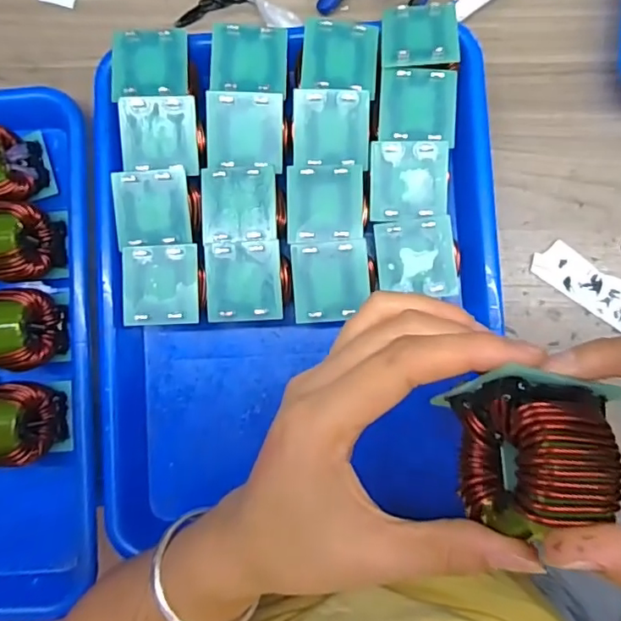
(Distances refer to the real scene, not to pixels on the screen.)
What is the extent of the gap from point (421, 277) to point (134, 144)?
7.42 inches

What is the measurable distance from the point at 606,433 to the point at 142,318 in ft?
0.823

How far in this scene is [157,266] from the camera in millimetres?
328

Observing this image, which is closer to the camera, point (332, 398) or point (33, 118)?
point (332, 398)

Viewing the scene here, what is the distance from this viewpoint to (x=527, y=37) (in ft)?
1.175

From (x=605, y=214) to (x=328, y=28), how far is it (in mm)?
215

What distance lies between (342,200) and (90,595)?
270mm

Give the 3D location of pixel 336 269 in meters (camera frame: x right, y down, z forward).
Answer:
(0.015, -0.024, 0.318)

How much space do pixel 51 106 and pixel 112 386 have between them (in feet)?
0.610

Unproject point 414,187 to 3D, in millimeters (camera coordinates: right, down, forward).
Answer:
(61, -72, 314)

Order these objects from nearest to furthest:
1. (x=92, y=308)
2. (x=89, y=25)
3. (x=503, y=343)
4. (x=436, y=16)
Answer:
(x=503, y=343) < (x=436, y=16) < (x=92, y=308) < (x=89, y=25)

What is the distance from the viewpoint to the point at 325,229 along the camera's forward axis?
320 millimetres

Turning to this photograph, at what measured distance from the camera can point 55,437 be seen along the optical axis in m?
0.363

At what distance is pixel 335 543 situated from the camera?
0.582 ft

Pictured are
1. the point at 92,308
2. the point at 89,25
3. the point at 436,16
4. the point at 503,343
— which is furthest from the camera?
the point at 89,25

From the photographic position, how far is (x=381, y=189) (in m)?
0.318

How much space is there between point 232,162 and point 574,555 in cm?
26.4

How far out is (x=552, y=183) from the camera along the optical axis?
354 mm

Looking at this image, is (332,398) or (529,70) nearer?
(332,398)

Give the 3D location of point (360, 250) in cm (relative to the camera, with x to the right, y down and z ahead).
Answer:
(2.9, -3.5, 31.5)

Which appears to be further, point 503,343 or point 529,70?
point 529,70

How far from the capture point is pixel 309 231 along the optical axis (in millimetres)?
321

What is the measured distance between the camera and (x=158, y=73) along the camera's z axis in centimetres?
32.6
